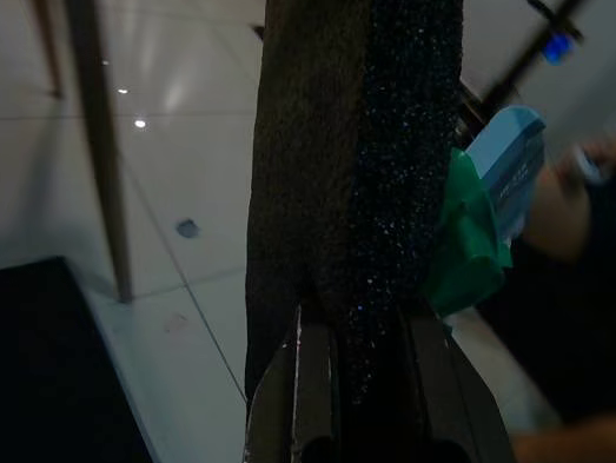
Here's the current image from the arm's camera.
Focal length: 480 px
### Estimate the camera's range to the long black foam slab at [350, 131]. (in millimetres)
79 mm.

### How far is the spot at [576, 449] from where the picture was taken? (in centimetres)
94 cm.

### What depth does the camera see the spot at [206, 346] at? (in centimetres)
95 cm.

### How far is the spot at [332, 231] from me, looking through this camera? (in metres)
0.08 m.

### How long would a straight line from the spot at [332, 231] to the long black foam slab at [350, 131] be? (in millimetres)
17 mm.

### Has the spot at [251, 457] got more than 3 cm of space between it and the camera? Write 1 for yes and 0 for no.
1

